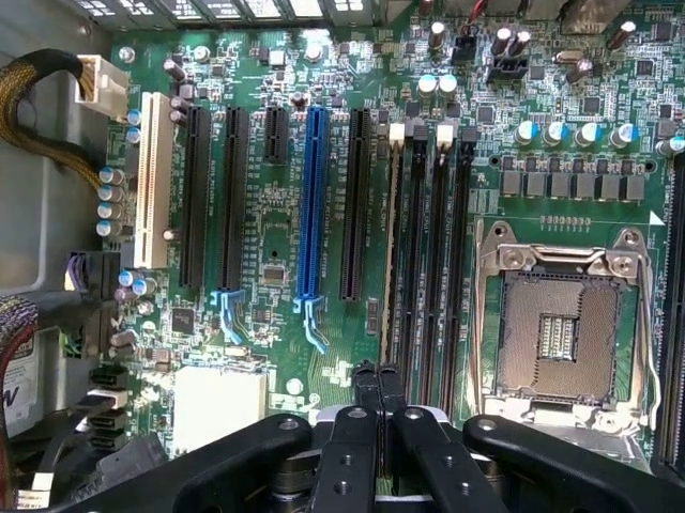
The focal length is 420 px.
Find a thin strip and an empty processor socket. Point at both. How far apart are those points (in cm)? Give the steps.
Thin strip: at (390, 257), depth ≈ 18.5 cm
Empty processor socket: at (557, 332), depth ≈ 19.1 cm
Gap across the image ≈ 8.4 cm
Depth gap = 19.1 - 18.5 = 0.6 cm
Straight-line distance = sqrt(gap across the image^2 + depth gap^2) = sqrt(8.4^2 + 0.6^2) = 8.4 cm
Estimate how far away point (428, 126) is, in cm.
19.9
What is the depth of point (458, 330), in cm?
19.7
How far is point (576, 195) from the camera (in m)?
0.18
